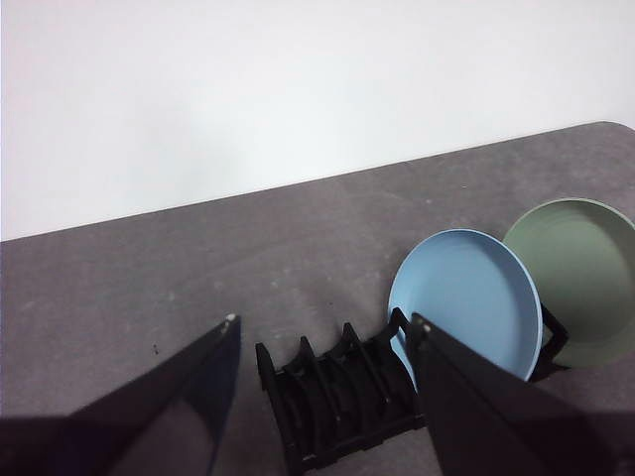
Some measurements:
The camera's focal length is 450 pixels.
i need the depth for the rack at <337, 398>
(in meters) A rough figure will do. roughly 0.51 m
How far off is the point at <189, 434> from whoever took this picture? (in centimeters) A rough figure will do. roughly 9 cm
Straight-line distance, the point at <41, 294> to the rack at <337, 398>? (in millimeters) roughly 449 mm
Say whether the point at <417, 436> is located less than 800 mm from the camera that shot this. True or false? true
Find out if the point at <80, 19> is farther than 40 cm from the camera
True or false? true
